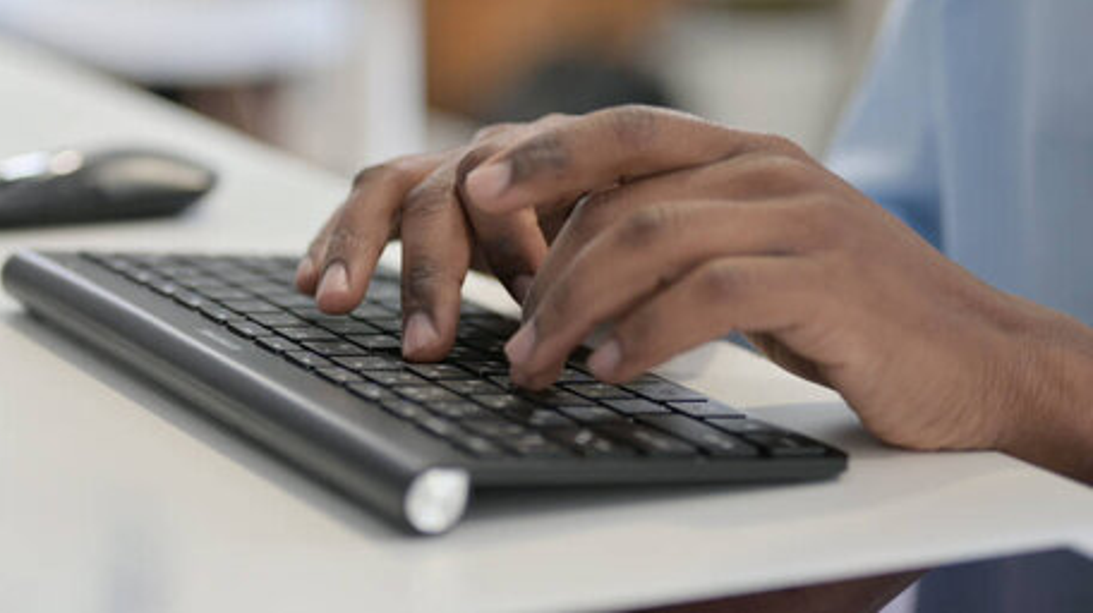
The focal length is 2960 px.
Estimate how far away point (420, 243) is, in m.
0.923
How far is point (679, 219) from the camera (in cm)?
83.5
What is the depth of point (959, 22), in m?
1.166
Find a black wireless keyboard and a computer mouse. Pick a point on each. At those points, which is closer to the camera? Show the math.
Black wireless keyboard: at (391, 396), depth ≈ 83.4 cm
Computer mouse: at (80, 187), depth ≈ 116.4 cm
Comparison: 83.4 < 116.4
Closer to the camera: black wireless keyboard
